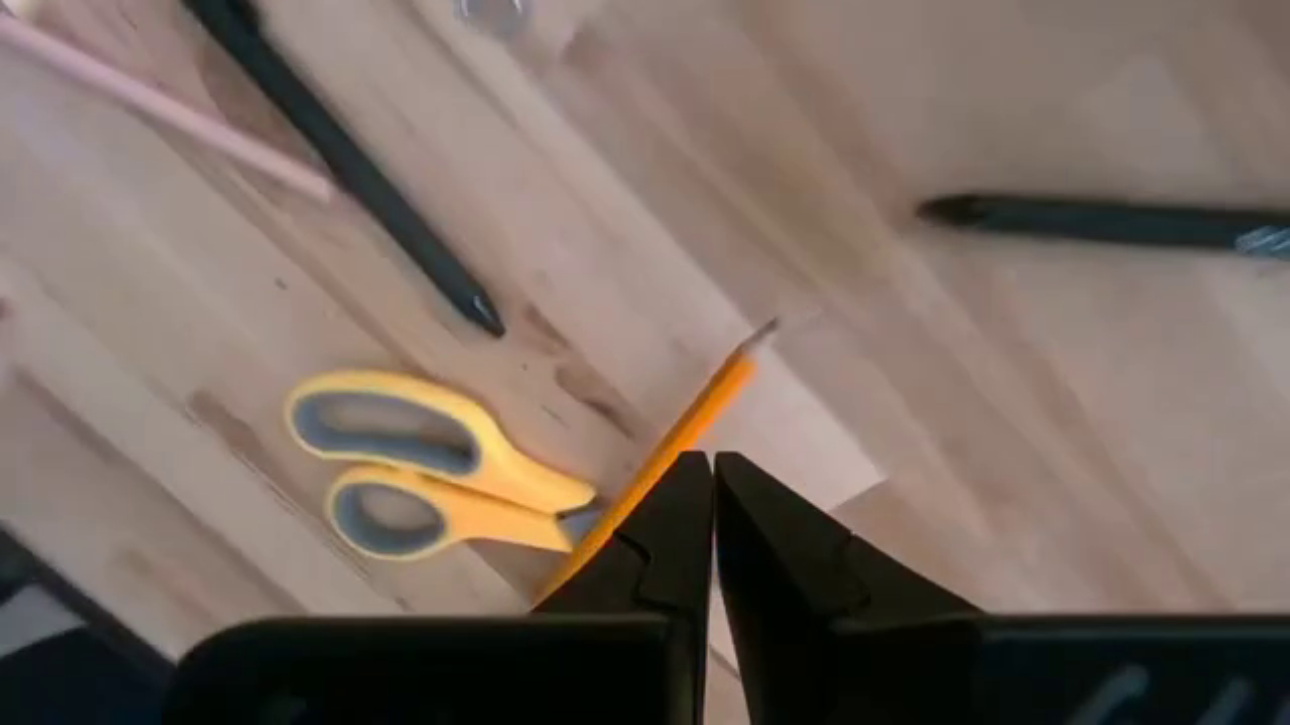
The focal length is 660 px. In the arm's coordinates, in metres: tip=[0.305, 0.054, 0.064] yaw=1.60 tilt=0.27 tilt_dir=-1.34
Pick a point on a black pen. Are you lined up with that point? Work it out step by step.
Black pen: pixel (351, 168)
Going straight down, the gripper lands at: (768, 328)
Error right in the image ≈ -0.112 m
Error up in the image ≈ 0.038 m
Image right, in the arm's axes = (cos(yaw), sin(yaw)) = (cos(1.60), sin(1.60)) = (-0.029, 1.000)
Image up, in the arm's axes = (-sin(yaw), cos(yaw)) = (-1.000, -0.029)
Move = error right × image right + error up × image up = -0.112 × (-0.029, 1.000) + 0.038 × (-1.000, -0.029) = (-0.035, -0.113) m
Target = tip + move = (0.305, 0.054) + (-0.035, -0.113) = (0.270, -0.059) m
Distance to move = √((-0.035)² + (-0.113)²) = 0.118 m
Lined up (within 0.02 m)? 0.118 ≥ 0.02, so no
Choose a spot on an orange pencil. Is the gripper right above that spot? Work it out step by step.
Orange pencil: pixel (732, 375)
Going straight down, the gripper lands at: (768, 328)
Error right in the image ≈ -0.008 m
Error up in the image ≈ -0.013 m
Image right, in the arm's axes = (cos(yaw), sin(yaw)) = (cos(1.60), sin(1.60)) = (-0.029, 1.000)
Image up, in the arm's axes = (-sin(yaw), cos(yaw)) = (-1.000, -0.029)
Move = error right × image right + error up × image up = -0.008 × (-0.029, 1.000) + (-0.013) × (-1.000, -0.029) = (0.013, -0.008) m
Target = tip + move = (0.305, 0.054) + (0.013, -0.008) = (0.318, 0.046) m
Distance to move = √(0.013² + (-0.008)²) = 0.015 m
Lined up (within 0.02 m)? 0.015 < 0.02, so yes
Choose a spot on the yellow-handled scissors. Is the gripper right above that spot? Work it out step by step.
Yellow-handled scissors: pixel (490, 494)
Going straight down, the gripper lands at: (768, 328)
Error right in the image ≈ -0.085 m
Error up in the image ≈ -0.064 m
Image right, in the arm's axes = (cos(yaw), sin(yaw)) = (cos(1.60), sin(1.60)) = (-0.029, 1.000)
Image up, in the arm's axes = (-sin(yaw), cos(yaw)) = (-1.000, -0.029)
Move = error right × image right + error up × image up = -0.085 × (-0.029, 1.000) + (-0.064) × (-1.000, -0.029) = (0.066, -0.083) m
Target = tip + move = (0.305, 0.054) + (0.066, -0.083) = (0.371, -0.029) m
Distance to move = √(0.066² + (-0.083)²) = 0.106 m
Lined up (within 0.02 m)? 0.106 ≥ 0.02, so no
